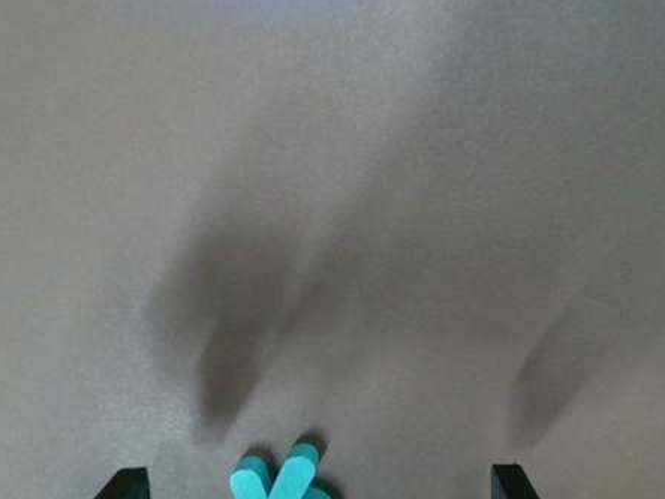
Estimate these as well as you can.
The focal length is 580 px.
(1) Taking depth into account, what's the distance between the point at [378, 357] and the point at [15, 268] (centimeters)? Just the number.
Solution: 10.6
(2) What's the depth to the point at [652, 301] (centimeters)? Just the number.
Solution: 15.5
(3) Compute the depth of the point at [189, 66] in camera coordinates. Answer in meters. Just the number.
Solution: 0.153
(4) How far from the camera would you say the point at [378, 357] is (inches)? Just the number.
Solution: 6.5
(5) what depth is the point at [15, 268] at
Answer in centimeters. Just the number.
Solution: 16.8
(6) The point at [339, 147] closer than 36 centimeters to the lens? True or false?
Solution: true
